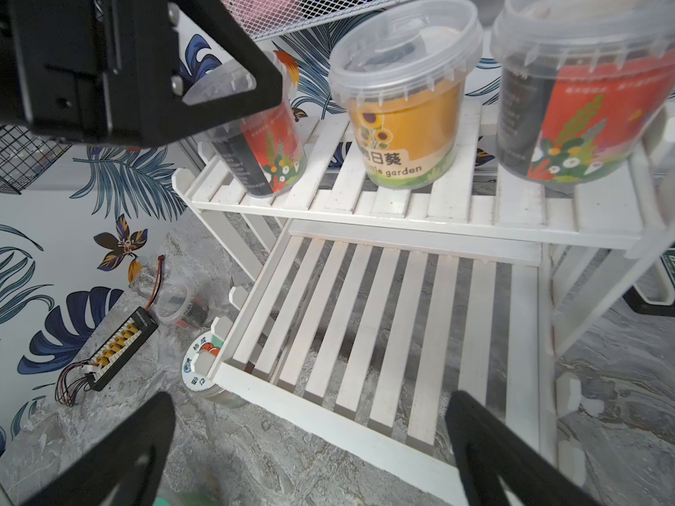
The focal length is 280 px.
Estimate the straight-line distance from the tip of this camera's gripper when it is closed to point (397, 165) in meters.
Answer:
0.12

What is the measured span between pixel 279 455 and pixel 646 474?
36.8 cm

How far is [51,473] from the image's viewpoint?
1.368 ft

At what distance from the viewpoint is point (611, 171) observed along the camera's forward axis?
139 millimetres

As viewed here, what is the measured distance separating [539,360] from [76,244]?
2.624 feet

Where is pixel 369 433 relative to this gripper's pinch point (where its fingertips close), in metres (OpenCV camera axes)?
(0.032, 0.084, 0.133)

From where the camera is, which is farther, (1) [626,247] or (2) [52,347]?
(2) [52,347]

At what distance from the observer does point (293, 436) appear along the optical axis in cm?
37.0

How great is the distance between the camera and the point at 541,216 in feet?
0.46

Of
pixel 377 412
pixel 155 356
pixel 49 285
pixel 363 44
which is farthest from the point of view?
pixel 49 285

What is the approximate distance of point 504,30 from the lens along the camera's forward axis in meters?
0.12

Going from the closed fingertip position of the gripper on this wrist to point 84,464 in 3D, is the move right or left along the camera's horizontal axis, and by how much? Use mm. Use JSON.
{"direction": "left", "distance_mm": 49}

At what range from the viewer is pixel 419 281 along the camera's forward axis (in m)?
0.30

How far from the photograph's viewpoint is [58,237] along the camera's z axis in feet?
1.76

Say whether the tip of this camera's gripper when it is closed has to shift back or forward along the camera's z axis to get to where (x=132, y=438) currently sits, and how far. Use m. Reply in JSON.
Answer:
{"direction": "back", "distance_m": 0.026}

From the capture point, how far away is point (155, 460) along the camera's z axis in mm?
80

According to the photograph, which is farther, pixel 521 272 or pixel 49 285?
pixel 49 285

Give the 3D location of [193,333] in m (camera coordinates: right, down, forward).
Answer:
(-0.266, 0.137, 0.501)

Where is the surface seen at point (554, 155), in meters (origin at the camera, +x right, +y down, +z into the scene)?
(0.095, -0.040, 0.133)

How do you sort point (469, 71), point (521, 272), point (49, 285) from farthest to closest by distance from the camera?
point (49, 285) > point (521, 272) > point (469, 71)

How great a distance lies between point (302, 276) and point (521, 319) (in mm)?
219

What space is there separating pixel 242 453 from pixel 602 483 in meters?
0.39

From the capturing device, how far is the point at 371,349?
0.28 meters

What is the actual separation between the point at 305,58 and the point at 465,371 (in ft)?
1.73

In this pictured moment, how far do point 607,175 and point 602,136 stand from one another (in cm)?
2.7

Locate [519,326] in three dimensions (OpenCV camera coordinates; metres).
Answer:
(0.152, 0.058, 0.254)

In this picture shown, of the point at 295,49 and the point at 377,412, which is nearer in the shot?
the point at 377,412
